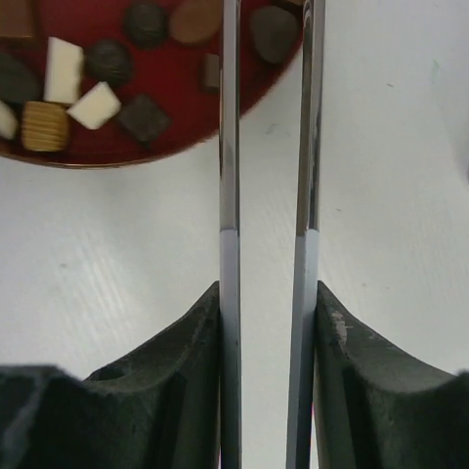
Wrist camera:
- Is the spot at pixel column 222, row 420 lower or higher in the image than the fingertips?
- In the image, the spot at pixel column 222, row 420 appears lower than the fingertips.
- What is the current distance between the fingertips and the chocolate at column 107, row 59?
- My estimate: 0.188 metres.
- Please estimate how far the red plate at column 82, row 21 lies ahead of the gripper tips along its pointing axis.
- 0.188 metres or so.
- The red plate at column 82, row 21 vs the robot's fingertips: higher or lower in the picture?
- In the picture, the red plate at column 82, row 21 appears higher than the robot's fingertips.
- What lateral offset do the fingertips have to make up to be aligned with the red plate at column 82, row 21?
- 0.116 metres to the left, more or less.
